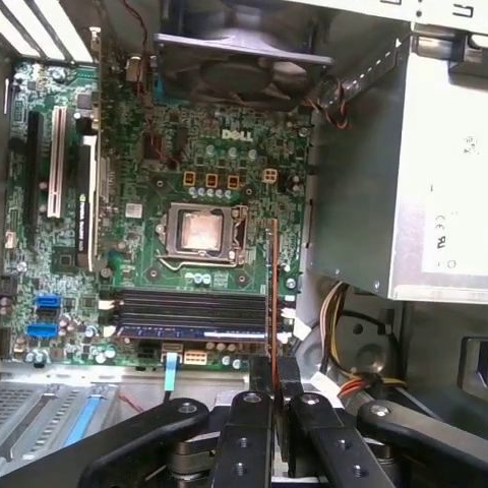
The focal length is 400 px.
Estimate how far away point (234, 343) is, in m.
0.344
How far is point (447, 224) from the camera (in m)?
0.217
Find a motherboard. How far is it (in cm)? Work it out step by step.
Pixel: (144, 195)
Edges: (7, 203), (301, 232)
Size in the image = √((301 − 7)² + (232 − 203)²) = 295 px
Physical size ≈ 24.5 cm
Depth = focal length × physical size / size in the image = 400 × 24.5 / 295 = 33.2 cm
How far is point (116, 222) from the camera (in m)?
0.319
